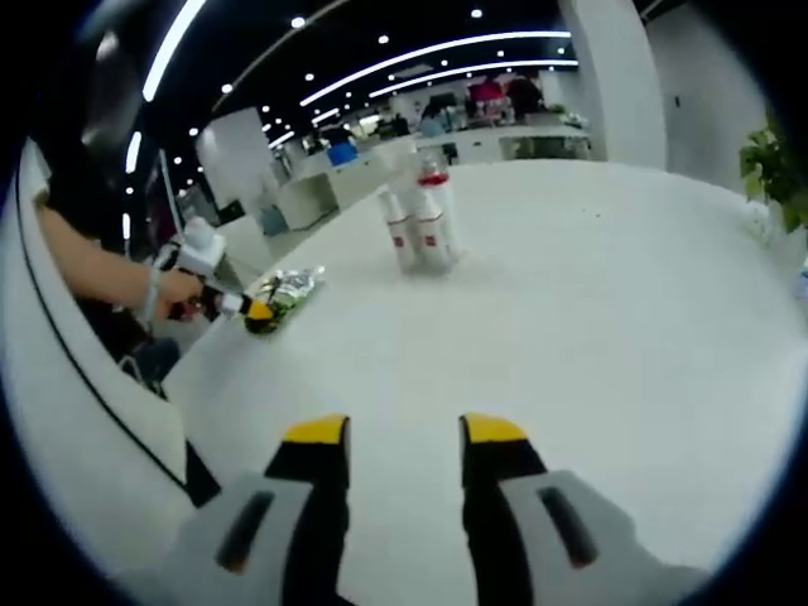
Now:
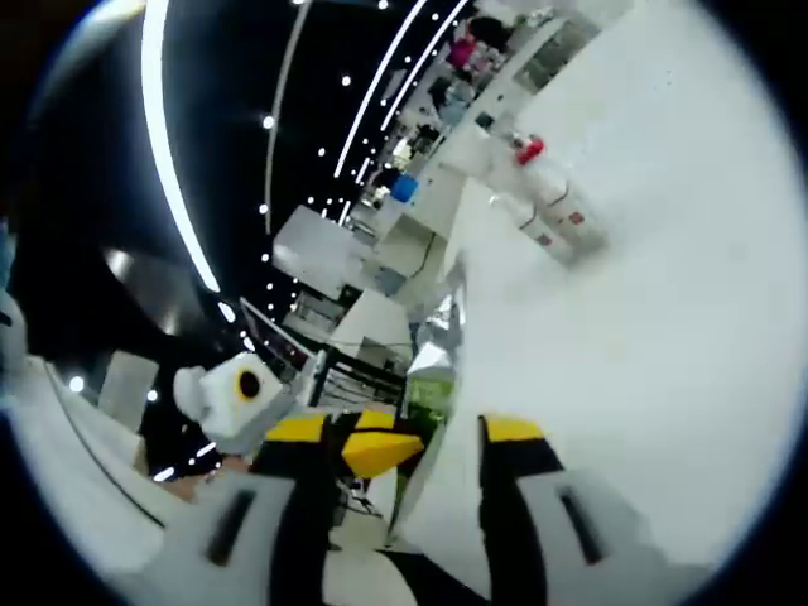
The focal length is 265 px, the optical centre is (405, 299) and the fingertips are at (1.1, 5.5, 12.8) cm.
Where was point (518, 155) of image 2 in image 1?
[422, 176]
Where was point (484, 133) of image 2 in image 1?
[414, 149]
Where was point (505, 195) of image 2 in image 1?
[394, 195]
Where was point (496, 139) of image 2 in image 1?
[418, 158]
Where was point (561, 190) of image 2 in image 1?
[433, 215]
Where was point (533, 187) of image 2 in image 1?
[415, 202]
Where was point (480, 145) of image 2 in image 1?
[404, 155]
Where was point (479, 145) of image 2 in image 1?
[404, 154]
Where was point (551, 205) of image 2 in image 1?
[420, 221]
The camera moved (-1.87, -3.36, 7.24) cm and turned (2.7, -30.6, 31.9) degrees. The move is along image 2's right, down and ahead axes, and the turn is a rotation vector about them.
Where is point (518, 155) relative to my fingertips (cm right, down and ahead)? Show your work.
Same point in image 1: (422, 176)
Lens distortion: too large to triangulate
Depth ≈ 22.1 cm
Right of the camera ≈ 11.4 cm
Down from the camera ≈ -14.5 cm
Offset = (right, down, depth) - fingertips = (11.4, -14.5, 22.1) - (1.1, 5.5, 12.8) = (10.3, -20.0, 9.3) cm
Would closing now pinch that exact spot? no
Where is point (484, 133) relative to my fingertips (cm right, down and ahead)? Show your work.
Same point in image 1: (414, 149)
Lens distortion: too large to triangulate
Depth ≈ 22.7 cm
Right of the camera ≈ 8.2 cm
Down from the camera ≈ -17.3 cm
Offset = (right, down, depth) - fingertips = (8.2, -17.3, 22.7) - (1.1, 5.5, 12.8) = (7.1, -22.8, 9.9) cm
Would closing now pinch that exact spot? no
